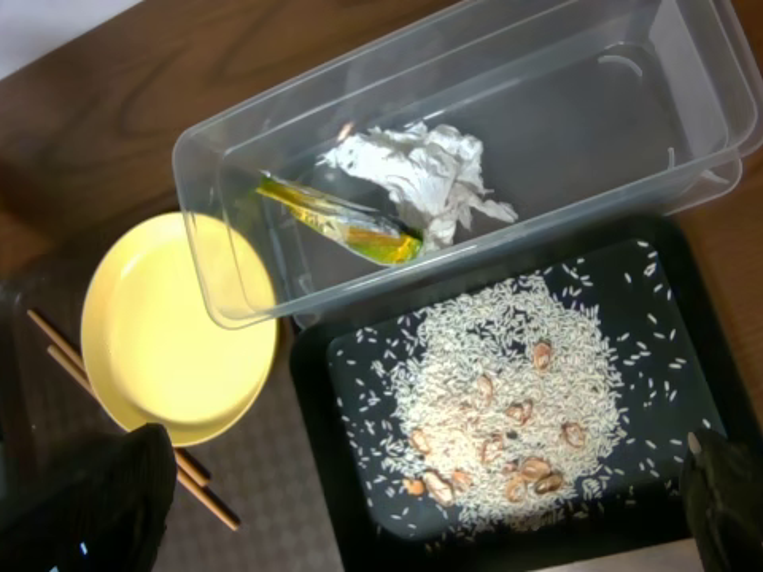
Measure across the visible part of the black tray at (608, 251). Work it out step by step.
Physical span ≈ 28.6 cm
Edges: (321, 478), (729, 355)
Span in the image = √((729 − 321)² + (478 − 355)²) = 426 px
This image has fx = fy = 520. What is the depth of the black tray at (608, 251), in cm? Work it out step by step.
Depth = focal length × physical span / span in the image = 520 × 28.6 / 426 = 34.9 cm
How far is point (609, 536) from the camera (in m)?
0.333
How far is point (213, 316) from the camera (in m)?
0.310
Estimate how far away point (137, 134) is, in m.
0.458
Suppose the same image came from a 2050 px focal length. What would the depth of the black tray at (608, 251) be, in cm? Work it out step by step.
Depth = focal length × physical span / span in the image = 2050 × 28.6 / 426 = 137.6 cm
